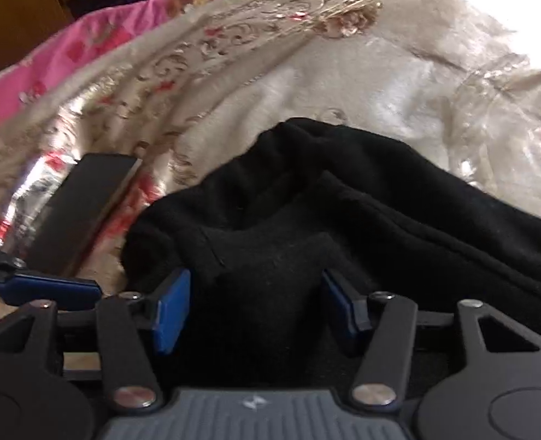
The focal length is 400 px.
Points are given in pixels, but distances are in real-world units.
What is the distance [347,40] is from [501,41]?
0.539 ft

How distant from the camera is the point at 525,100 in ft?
0.928

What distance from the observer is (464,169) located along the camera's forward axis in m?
0.257

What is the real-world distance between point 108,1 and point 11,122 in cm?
72.2

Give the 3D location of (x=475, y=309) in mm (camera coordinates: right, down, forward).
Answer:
(47, 21, 84)

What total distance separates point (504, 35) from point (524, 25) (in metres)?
0.051

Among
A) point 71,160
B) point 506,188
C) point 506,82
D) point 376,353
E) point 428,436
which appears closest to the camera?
point 428,436

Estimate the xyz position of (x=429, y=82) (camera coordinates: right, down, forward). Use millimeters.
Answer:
(140, -116, 321)

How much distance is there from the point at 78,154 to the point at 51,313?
0.340 metres

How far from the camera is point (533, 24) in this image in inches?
14.15

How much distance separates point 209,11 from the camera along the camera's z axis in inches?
19.82

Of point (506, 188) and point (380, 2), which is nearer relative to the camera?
point (506, 188)

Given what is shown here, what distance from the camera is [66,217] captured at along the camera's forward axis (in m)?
0.319

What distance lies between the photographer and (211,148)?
329mm

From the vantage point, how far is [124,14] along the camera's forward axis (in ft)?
1.662

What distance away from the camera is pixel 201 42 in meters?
0.446

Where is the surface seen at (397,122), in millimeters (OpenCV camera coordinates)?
(99, -74, 300)

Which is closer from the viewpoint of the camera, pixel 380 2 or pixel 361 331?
pixel 361 331

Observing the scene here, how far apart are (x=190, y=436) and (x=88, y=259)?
0.862 ft

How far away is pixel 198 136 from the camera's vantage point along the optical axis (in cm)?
34.5

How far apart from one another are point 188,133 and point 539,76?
0.325 meters

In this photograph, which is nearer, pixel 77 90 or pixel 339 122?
pixel 339 122

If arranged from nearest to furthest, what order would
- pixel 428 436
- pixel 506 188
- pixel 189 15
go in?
pixel 428 436
pixel 506 188
pixel 189 15
